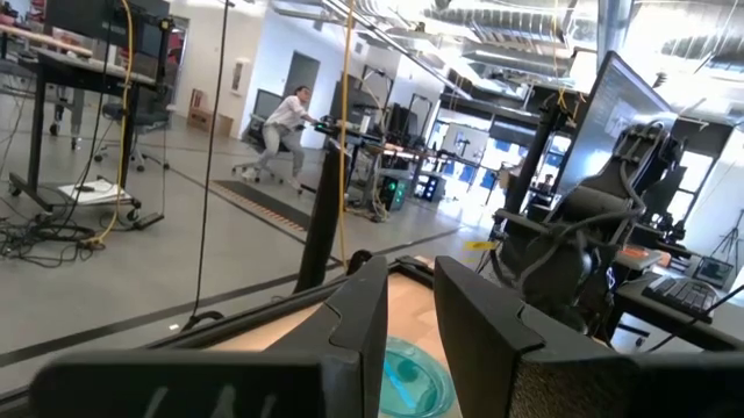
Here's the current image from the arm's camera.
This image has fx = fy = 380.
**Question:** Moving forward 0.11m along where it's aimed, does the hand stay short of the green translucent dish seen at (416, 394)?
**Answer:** yes

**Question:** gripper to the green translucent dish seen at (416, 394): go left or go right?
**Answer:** right

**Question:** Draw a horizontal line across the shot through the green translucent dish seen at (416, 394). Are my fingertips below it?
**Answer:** no

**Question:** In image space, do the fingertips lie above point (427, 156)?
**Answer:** no

